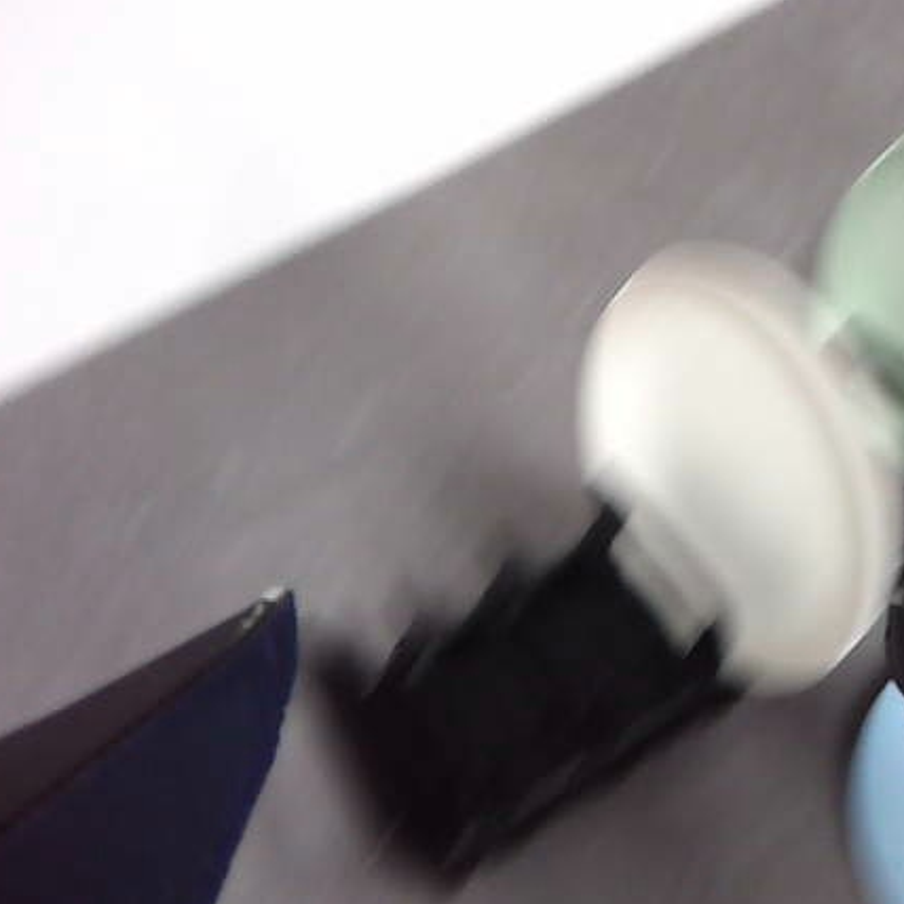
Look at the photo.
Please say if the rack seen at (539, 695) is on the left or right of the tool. left
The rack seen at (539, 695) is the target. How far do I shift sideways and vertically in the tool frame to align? left by 2.8cm; down by 21.9cm
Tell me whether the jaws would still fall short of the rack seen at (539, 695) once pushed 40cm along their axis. no
